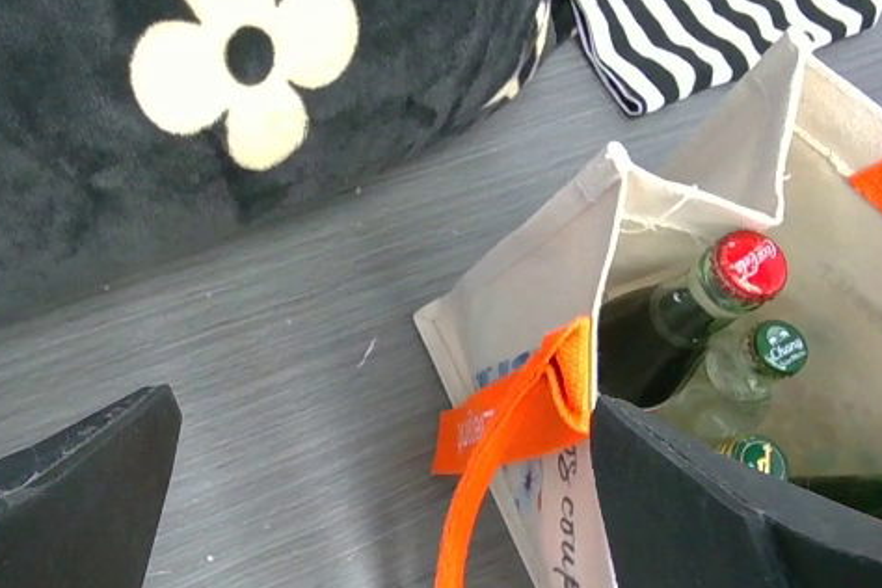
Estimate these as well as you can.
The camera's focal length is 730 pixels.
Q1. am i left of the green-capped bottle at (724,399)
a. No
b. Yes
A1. b. Yes

